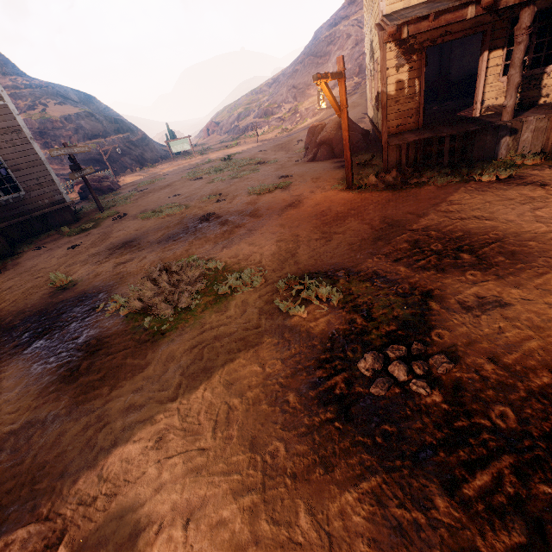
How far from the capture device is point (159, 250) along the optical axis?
768 centimetres

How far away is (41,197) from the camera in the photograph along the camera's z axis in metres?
12.0

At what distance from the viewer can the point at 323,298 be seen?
4223 millimetres

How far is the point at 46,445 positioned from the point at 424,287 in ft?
16.6

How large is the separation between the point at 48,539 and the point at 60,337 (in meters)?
3.30

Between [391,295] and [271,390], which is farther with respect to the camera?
[391,295]

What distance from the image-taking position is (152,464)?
8.63 feet

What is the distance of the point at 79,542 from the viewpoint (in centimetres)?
223

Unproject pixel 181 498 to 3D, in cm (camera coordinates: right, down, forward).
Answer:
(-80, 189, 235)

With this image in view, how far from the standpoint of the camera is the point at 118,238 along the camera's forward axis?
948 cm

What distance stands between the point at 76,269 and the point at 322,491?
8.28 m

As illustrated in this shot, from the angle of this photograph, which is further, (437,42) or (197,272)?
(437,42)

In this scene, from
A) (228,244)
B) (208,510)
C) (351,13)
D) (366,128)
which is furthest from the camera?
(351,13)

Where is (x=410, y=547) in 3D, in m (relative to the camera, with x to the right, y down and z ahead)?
(0.89, 1.79, 1.82)

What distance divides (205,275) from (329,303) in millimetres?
2810

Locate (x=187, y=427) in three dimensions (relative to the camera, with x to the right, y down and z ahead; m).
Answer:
(-0.93, 1.60, 2.91)

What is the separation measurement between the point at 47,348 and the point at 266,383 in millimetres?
3954

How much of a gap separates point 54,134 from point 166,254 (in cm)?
3245

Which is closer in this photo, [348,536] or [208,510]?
[348,536]

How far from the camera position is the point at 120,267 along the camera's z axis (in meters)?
7.05

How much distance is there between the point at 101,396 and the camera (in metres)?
3.45

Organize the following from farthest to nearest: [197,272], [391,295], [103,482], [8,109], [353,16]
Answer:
[353,16], [8,109], [197,272], [391,295], [103,482]

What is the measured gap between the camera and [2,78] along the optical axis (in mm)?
36438
